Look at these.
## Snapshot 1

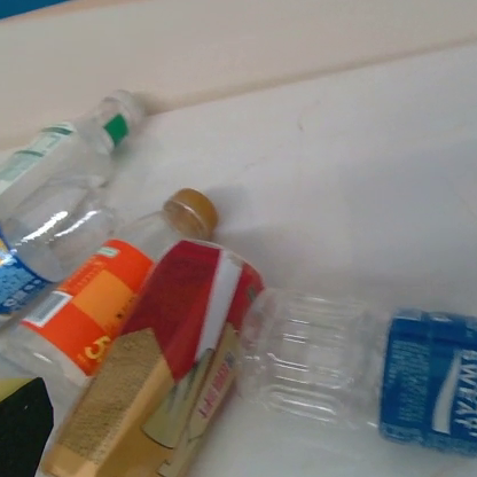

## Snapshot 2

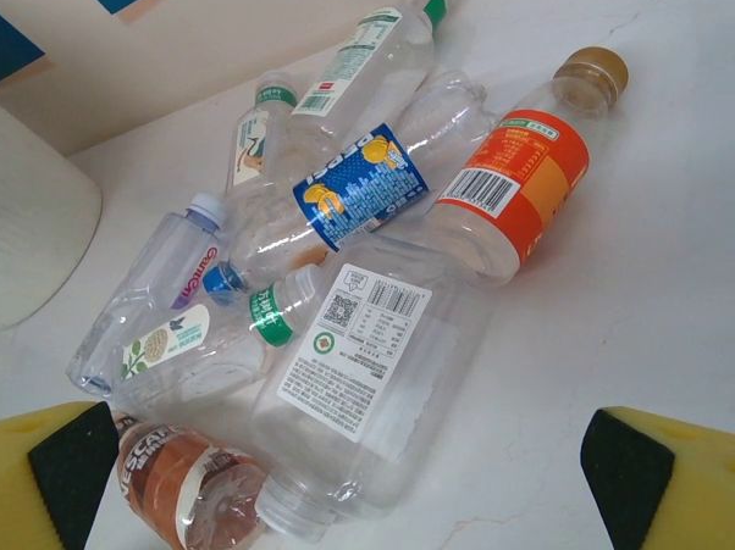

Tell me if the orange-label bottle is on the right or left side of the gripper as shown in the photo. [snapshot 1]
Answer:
left
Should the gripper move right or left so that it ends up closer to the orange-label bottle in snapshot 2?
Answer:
right
